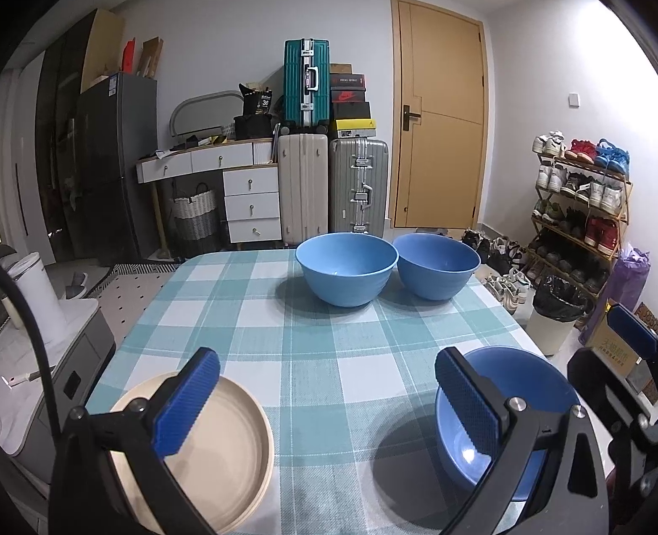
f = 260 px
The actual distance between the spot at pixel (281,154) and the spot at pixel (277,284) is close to 113 centimeters.
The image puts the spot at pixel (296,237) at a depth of 163 centimeters.
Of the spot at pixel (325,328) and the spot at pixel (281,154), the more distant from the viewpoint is the spot at pixel (281,154).
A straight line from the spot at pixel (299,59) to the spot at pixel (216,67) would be 80 centimeters long.
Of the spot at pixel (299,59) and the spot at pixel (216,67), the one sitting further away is the spot at pixel (216,67).
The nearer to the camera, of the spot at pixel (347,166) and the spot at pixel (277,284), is the spot at pixel (277,284).
